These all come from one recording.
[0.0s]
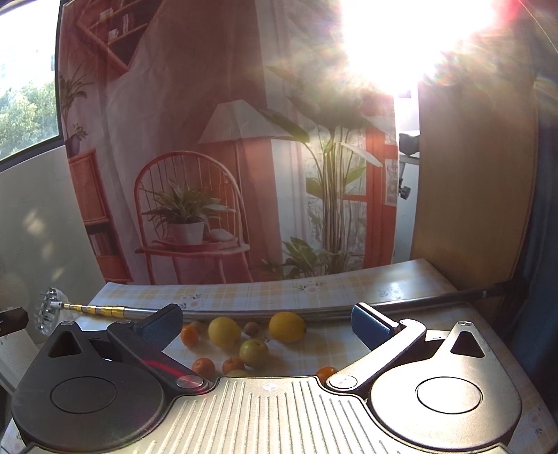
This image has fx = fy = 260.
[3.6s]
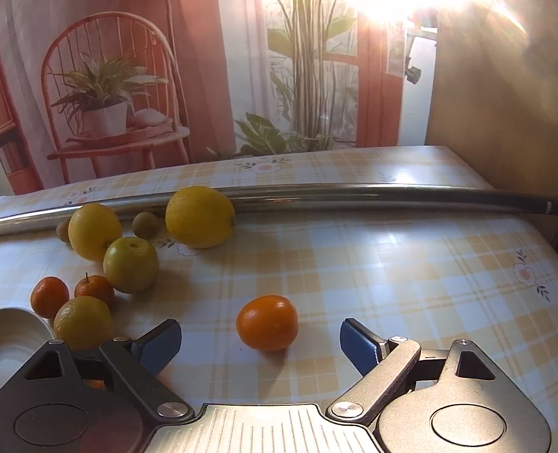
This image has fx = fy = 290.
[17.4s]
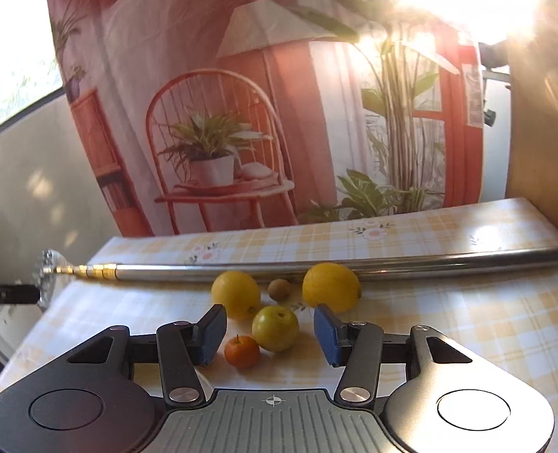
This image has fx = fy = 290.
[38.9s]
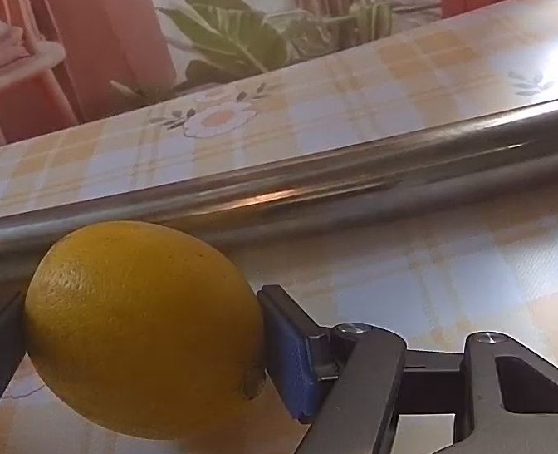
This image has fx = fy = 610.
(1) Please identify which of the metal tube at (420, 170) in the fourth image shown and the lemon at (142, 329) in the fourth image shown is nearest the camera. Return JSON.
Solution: {"answer": "lemon"}
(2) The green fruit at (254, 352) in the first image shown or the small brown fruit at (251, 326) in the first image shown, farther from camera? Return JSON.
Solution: {"answer": "small brown fruit"}
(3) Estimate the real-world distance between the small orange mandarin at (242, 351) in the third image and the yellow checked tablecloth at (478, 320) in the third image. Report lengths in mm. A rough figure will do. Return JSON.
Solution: {"answer_mm": 250}
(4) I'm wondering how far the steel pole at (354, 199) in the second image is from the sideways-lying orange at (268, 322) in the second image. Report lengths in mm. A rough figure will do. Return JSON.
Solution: {"answer_mm": 168}
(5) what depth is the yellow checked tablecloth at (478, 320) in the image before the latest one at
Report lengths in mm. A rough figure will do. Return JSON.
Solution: {"answer_mm": 246}
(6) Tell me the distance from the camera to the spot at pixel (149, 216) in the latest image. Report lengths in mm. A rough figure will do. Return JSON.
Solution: {"answer_mm": 217}
